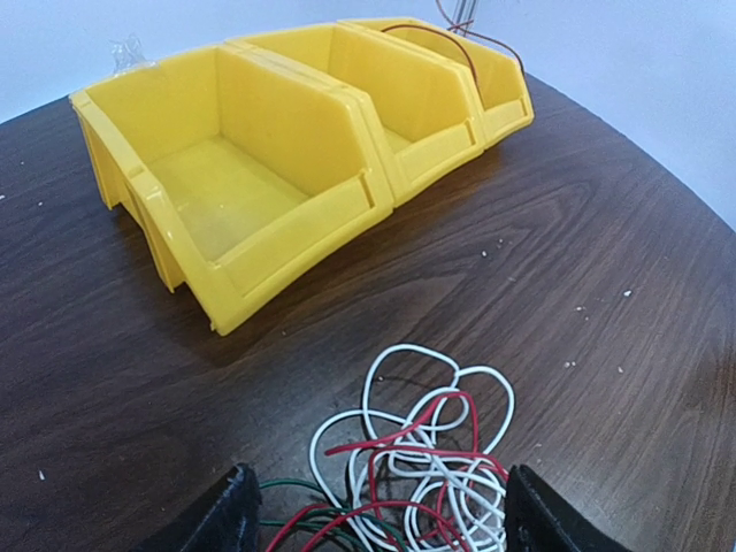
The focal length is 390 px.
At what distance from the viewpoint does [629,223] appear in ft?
1.06

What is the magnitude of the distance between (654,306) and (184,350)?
0.33 meters

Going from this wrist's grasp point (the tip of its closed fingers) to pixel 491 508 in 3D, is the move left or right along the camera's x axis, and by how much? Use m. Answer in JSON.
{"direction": "right", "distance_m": 0.049}

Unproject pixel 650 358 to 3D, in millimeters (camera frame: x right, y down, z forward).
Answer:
(190, 49, 221)

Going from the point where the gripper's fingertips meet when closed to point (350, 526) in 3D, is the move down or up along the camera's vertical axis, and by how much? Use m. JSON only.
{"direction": "down", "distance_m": 0.043}

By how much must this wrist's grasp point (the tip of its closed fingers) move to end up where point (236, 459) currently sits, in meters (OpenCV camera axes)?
(-0.061, 0.020, 0.053)

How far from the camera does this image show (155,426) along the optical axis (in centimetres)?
14.6

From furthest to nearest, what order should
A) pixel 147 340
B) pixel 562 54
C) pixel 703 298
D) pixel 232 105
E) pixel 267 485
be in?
pixel 562 54, pixel 703 298, pixel 232 105, pixel 147 340, pixel 267 485

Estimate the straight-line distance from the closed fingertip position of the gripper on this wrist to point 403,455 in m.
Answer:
0.07

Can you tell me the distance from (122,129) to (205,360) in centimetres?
16.7

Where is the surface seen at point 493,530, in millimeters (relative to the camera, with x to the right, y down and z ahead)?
(46, 96, 128)

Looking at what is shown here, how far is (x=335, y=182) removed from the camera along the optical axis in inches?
8.72

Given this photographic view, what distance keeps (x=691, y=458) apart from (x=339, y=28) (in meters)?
0.43

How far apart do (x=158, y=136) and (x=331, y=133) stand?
0.449 ft

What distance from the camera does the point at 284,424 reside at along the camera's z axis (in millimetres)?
160

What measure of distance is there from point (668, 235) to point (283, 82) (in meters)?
0.39

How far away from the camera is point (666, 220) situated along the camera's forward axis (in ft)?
1.15

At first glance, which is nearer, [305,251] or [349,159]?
[305,251]

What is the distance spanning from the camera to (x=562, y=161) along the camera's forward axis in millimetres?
368

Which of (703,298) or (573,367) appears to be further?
(703,298)

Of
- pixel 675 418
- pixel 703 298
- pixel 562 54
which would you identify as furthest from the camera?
pixel 562 54

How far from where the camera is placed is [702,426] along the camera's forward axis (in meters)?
0.19

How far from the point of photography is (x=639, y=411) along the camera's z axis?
193mm

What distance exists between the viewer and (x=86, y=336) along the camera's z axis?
16.3cm

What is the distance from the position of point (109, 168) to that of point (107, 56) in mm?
306

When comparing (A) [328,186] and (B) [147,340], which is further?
(A) [328,186]

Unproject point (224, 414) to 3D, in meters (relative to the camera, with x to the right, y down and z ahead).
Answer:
(-0.068, 0.056, 0.157)
